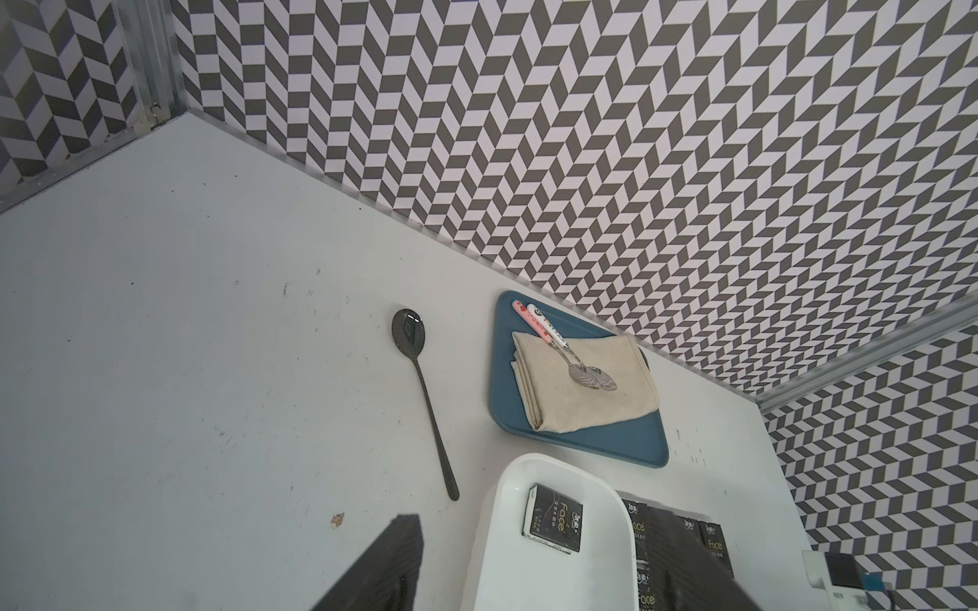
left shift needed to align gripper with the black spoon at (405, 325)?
Yes.

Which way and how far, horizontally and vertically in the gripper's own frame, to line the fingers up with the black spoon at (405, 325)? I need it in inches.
Left by 5.1 inches, then down by 4.2 inches.

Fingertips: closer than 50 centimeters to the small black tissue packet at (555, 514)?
Yes.

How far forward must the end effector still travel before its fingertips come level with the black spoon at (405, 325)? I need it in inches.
Approx. 12.1 inches.

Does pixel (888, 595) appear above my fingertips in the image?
No.

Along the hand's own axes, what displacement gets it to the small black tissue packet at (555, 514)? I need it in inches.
Right by 1.9 inches, then down by 10.1 inches, then forward by 7.1 inches.

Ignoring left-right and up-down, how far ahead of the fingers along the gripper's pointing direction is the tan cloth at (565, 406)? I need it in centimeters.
Approx. 30.4 centimeters.

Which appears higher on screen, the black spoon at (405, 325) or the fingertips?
The black spoon at (405, 325).

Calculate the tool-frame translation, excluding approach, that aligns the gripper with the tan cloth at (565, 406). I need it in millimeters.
Right by 74 millimeters, then down by 220 millimeters.

